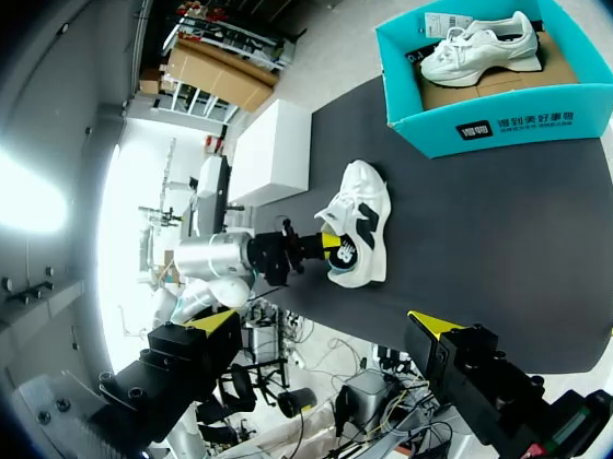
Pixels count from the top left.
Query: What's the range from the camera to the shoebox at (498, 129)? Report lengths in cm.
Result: 24.1 centimetres from the camera.
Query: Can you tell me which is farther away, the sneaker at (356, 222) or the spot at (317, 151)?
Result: The spot at (317, 151), it's more distant.
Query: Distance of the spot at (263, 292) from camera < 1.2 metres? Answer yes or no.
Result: yes
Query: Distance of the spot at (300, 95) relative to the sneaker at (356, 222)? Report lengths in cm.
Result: approx 250.0 centimetres
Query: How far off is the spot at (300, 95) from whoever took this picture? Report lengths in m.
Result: About 2.398 metres.
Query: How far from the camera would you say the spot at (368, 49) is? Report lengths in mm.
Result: The spot at (368, 49) sits about 1582 millimetres away.
